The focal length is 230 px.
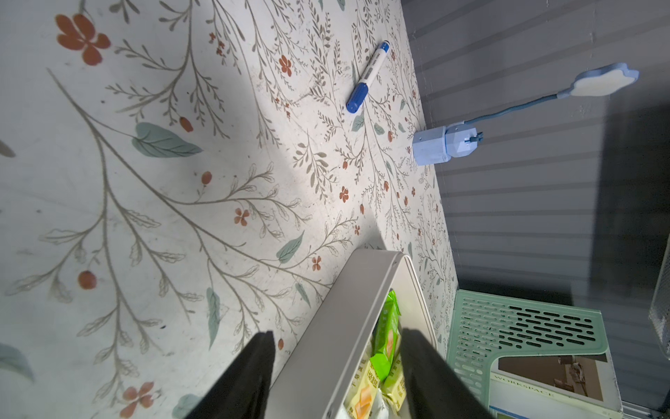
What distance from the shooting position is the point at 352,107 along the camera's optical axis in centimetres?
26.5

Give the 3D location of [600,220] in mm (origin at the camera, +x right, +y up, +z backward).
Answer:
(523, -20, -459)

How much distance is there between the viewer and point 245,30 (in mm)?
172

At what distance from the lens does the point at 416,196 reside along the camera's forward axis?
0.437 m

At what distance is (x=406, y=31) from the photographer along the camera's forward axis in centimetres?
42.7

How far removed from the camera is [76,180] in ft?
0.342

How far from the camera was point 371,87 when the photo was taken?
1.039ft

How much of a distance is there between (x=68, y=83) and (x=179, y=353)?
0.135m

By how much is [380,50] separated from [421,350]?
34.1cm

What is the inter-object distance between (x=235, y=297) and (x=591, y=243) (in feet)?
2.247

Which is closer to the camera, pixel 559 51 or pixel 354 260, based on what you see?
pixel 354 260

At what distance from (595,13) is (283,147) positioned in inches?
19.35

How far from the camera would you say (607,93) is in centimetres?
26.7

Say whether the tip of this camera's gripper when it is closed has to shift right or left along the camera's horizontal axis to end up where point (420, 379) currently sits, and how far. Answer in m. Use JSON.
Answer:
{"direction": "right", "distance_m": 0.028}

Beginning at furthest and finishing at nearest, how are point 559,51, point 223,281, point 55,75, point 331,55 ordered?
point 559,51 > point 331,55 > point 223,281 > point 55,75

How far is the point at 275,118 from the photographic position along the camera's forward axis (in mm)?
191

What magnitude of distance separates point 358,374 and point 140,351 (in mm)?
204

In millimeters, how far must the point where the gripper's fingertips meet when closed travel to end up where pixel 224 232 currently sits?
101

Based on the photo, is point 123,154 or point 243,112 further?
point 243,112

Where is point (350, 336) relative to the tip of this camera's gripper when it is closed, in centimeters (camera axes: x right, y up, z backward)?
(1.4, -4.7, -9.6)

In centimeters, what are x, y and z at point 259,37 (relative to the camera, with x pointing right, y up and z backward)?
(-5.7, 12.5, -18.1)

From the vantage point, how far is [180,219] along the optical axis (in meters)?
0.136

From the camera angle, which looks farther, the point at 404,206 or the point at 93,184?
the point at 404,206

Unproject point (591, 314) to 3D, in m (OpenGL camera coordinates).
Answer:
(0.540, -0.206, -0.490)

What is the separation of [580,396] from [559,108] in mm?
484

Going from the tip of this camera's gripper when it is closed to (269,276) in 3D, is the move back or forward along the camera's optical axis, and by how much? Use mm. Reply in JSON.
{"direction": "forward", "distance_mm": 86}

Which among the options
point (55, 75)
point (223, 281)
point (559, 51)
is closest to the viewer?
point (55, 75)
